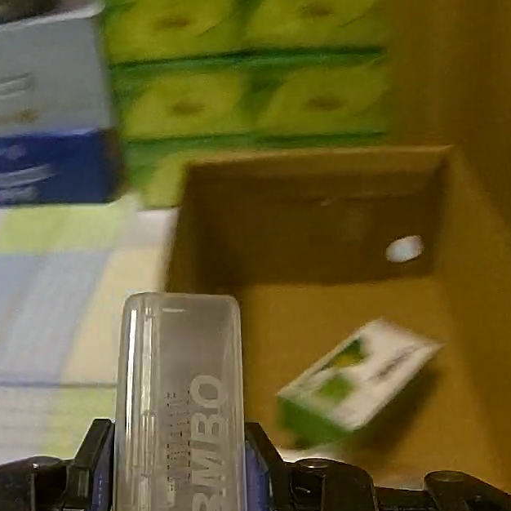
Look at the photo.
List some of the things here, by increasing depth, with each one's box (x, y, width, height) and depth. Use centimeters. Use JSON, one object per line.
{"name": "green and white box", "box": [278, 319, 163, 126], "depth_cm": 36.1}
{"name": "green tissue pack", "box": [111, 52, 279, 89], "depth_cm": 53.3}
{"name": "green tissue pack", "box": [122, 136, 132, 72], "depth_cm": 60.7}

